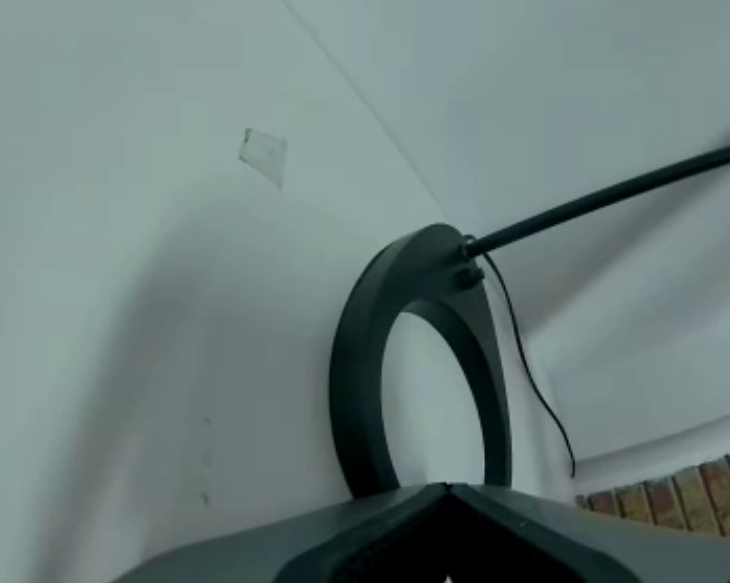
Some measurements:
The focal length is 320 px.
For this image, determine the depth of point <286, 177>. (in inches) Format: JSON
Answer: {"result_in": 5.1}
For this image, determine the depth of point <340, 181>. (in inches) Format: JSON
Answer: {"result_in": 6.3}
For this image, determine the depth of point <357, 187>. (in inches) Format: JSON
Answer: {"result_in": 6.7}
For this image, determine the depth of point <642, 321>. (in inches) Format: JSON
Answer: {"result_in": 12.5}
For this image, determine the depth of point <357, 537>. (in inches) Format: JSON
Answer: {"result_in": 2.5}
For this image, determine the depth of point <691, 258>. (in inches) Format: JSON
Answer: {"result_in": 9.6}
